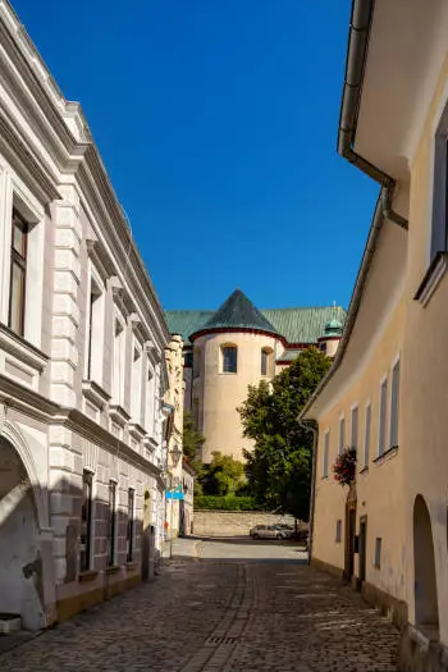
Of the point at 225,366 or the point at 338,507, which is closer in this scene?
the point at 338,507

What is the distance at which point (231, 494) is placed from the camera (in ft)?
212

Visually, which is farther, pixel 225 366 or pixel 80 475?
pixel 225 366

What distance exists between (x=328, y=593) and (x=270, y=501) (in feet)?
90.0

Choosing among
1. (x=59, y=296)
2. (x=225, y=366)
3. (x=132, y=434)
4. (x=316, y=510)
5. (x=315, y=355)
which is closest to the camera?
(x=59, y=296)

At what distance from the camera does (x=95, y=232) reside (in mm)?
16520

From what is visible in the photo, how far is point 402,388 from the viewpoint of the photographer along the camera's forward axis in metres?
9.68

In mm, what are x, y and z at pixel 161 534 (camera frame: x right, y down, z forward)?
(-2077, 6637, 32393)

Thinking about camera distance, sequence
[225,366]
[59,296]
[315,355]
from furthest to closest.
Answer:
[225,366] → [315,355] → [59,296]

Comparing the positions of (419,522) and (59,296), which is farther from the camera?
(59,296)

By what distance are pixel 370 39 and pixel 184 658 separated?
22.2ft

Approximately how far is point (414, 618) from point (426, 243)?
11.0 ft

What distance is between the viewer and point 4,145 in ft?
38.3

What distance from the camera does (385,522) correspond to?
16.4 meters

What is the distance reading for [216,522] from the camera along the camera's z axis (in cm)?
5933

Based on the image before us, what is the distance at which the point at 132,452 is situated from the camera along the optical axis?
2091cm

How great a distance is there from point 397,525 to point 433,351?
793cm

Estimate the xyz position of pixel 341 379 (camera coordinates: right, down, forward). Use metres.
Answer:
(2.87, 1.07, 23.75)

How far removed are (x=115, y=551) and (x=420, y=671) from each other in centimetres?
1194

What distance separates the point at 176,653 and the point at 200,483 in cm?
5703

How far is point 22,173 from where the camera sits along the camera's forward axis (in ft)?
41.0

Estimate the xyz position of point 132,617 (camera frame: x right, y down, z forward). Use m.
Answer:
(-1.41, 4.33, 14.87)

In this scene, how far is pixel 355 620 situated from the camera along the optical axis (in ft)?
48.3
